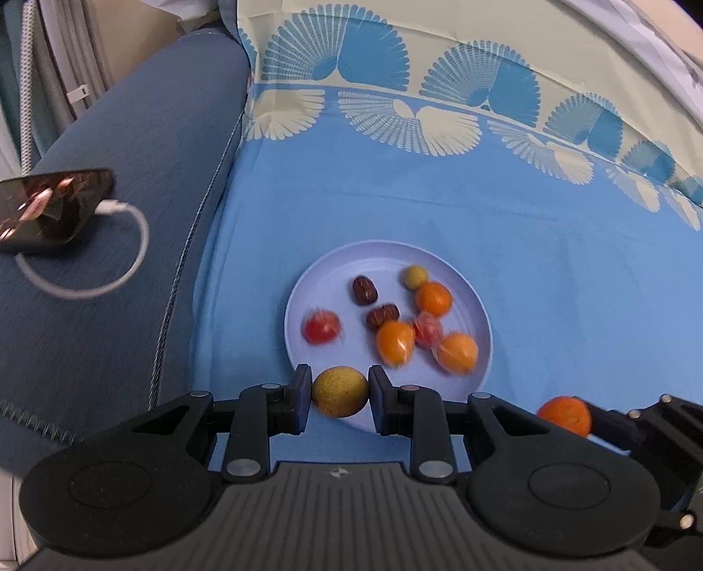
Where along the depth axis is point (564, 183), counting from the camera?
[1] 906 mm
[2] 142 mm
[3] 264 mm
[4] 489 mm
[4]
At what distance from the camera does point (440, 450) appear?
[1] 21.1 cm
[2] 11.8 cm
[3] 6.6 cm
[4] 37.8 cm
[3]
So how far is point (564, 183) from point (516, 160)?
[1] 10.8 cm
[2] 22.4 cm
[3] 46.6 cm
[1]
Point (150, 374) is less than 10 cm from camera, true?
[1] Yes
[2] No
[2]
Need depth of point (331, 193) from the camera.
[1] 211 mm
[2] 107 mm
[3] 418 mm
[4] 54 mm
[3]
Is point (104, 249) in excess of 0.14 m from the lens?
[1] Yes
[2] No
[1]
